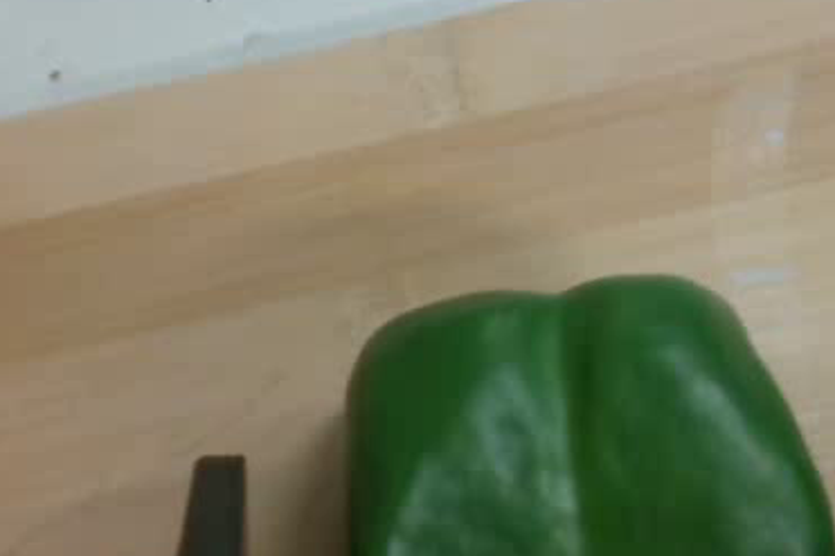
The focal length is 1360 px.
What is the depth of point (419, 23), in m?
0.250
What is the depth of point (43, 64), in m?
0.250
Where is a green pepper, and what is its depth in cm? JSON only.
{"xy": [593, 525], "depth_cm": 16.8}
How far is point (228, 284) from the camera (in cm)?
23.7
